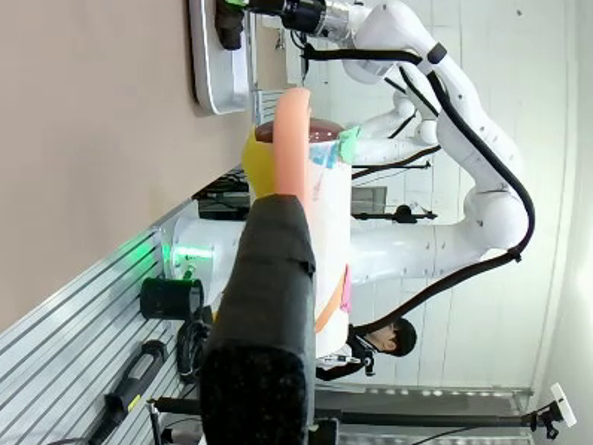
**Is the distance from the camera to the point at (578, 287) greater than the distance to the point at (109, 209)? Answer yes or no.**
Yes.

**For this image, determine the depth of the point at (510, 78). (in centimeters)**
Approx. 377 cm.

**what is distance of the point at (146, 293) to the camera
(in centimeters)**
Approx. 97 cm.

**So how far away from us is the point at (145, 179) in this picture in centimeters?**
Approx. 64 cm.

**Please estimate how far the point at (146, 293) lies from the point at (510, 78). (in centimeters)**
Approx. 360 cm.

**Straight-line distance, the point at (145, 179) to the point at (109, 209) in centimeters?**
Approx. 10 cm.

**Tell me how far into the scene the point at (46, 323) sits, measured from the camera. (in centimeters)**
Approx. 65 cm.

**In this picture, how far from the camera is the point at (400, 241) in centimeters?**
Approx. 92 cm.

